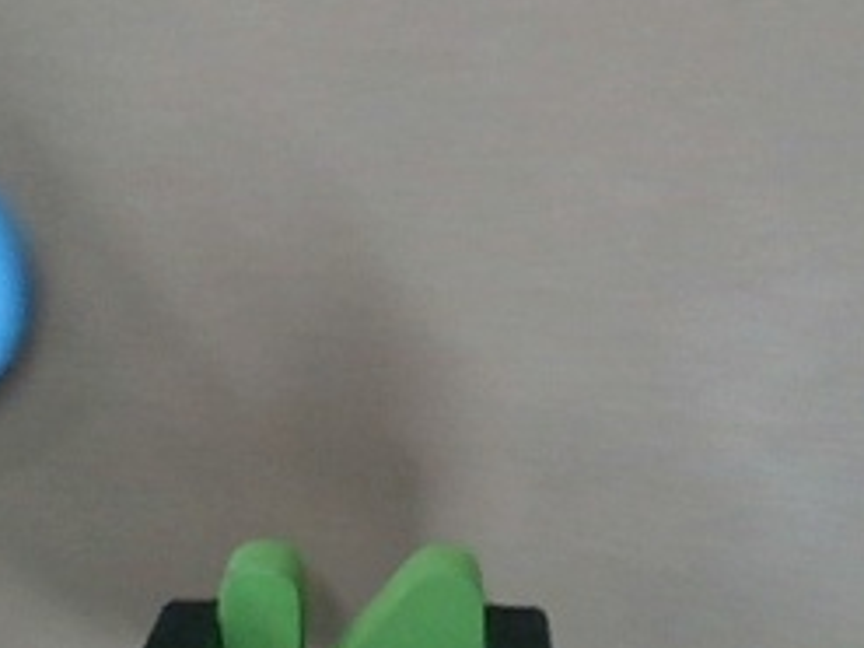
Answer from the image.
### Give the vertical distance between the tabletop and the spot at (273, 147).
Its height is 0.0 cm.

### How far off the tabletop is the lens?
It's 16.8 cm up.

